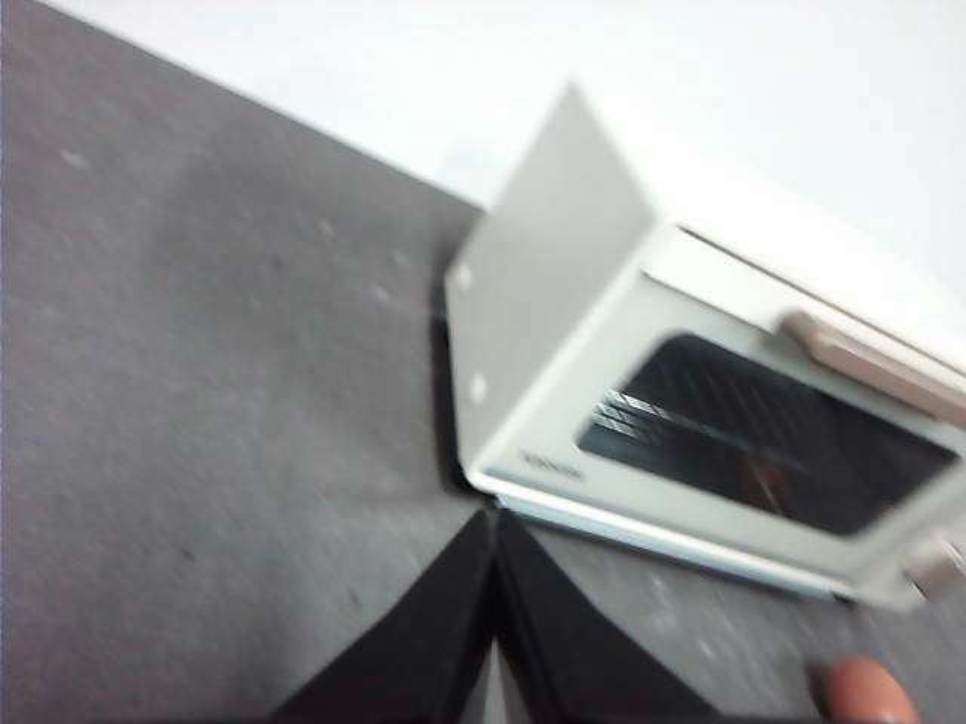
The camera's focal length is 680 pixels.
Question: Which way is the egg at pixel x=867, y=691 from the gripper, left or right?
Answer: right

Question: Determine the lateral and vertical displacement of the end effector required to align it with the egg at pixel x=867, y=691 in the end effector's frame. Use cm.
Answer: 21.7 right / 25.1 down

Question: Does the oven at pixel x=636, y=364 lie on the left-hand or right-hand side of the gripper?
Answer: right

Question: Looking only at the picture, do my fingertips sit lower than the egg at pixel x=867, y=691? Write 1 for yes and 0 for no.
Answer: 0

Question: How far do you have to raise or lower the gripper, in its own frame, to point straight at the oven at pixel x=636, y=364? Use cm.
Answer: 4.3 down

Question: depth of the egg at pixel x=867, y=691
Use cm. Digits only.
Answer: 40.3

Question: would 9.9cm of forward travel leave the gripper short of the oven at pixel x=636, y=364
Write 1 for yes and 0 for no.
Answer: 1

